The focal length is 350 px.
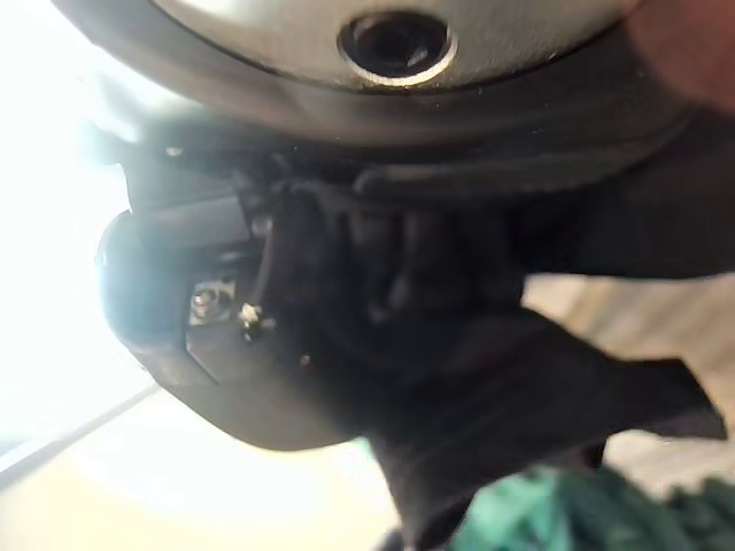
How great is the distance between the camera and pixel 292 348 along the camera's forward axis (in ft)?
0.219

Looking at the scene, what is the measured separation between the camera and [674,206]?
7.8 centimetres

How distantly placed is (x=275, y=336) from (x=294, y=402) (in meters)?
0.017

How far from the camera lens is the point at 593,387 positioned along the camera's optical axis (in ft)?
0.238

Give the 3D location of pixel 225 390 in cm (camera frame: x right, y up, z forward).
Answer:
(-2.9, -2.1, 6.7)

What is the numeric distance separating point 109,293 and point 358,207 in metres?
0.045

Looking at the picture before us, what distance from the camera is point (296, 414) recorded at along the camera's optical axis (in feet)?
0.239

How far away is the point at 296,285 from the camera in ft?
0.206

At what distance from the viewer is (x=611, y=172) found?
62 millimetres

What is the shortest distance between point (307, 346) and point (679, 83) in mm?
77

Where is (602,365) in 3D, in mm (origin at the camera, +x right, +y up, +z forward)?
(49, -18, 74)

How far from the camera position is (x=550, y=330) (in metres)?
0.079

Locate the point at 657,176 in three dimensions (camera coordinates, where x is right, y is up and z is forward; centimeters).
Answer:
(6.2, 2.3, 7.5)

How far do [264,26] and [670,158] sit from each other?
0.279ft

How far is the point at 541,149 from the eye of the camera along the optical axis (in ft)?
0.186

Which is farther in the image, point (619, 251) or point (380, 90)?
point (619, 251)

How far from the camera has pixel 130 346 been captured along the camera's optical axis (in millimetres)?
59

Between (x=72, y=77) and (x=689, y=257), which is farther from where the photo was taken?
(x=689, y=257)

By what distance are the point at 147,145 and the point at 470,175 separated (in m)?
0.052

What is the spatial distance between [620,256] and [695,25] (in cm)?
5.0
